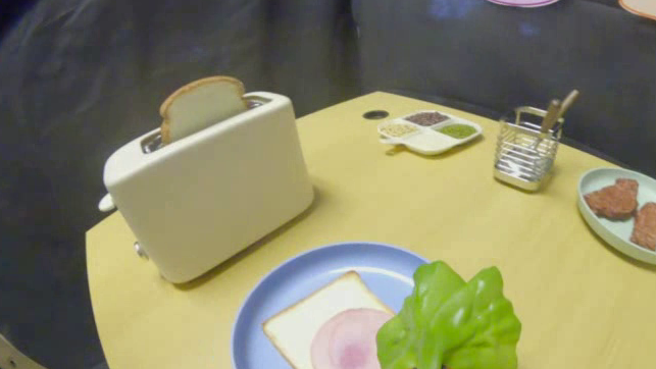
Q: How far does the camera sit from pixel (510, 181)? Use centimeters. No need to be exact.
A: 42 cm.
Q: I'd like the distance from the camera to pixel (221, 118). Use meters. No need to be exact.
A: 0.33 m.
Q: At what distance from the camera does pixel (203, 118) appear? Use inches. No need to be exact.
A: 13 in.
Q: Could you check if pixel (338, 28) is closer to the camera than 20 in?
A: No.
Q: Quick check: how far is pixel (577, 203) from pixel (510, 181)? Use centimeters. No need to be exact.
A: 10 cm.
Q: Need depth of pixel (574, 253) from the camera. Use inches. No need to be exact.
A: 12 in.
